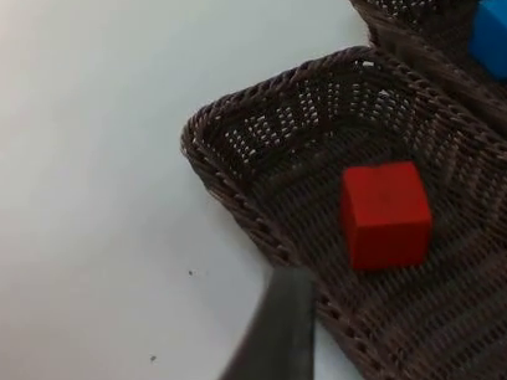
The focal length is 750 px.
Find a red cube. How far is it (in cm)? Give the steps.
Location: (385, 214)
Edges: (380, 165), (392, 265)
Size in the image = √((392 - 380)² + (265 - 165)²) = 101 px
True size ≈ 6.6 cm
Distance = focal length × true size / size in the image = 750 × 6.6 / 101 = 49.0 cm
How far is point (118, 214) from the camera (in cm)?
55.3
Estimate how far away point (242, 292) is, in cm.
50.4
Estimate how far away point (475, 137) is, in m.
0.535
